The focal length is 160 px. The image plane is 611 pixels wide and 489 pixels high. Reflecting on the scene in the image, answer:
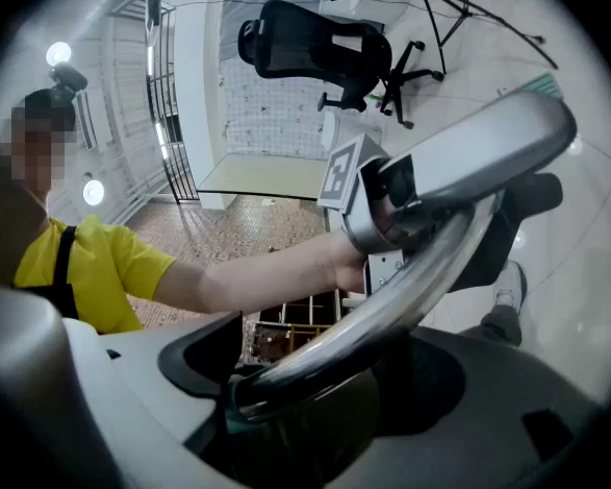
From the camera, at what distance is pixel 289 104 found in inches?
58.85

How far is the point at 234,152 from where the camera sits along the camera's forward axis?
76.72 inches

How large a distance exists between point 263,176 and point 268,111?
87.9 cm

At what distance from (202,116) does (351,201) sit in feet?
11.171

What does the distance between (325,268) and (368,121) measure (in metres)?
1.707

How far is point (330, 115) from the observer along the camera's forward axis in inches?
51.16

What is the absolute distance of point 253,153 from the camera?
1.962 metres

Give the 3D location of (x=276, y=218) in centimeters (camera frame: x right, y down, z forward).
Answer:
(-64.7, -57.6, 341.7)

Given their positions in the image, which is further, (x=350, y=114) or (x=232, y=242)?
(x=232, y=242)

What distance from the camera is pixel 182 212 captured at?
10.863 feet

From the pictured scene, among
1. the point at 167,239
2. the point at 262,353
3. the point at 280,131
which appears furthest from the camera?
the point at 167,239

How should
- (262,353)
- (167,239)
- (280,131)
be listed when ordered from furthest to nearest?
(167,239) → (280,131) → (262,353)

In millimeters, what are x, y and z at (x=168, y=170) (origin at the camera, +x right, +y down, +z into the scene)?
(-3284, -1736, 2813)

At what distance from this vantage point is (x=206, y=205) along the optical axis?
11.335 feet

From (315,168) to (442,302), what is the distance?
6.118 ft

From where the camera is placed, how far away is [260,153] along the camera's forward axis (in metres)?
1.961

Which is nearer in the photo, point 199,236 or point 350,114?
point 350,114

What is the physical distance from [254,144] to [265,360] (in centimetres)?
263.1

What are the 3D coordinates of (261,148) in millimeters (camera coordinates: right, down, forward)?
(-602, -1311, 1906)

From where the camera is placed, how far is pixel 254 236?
3004mm

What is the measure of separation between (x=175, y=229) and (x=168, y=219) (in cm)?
56.3

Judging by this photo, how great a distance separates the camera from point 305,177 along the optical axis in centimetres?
172.4

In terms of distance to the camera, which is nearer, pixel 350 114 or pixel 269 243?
pixel 350 114
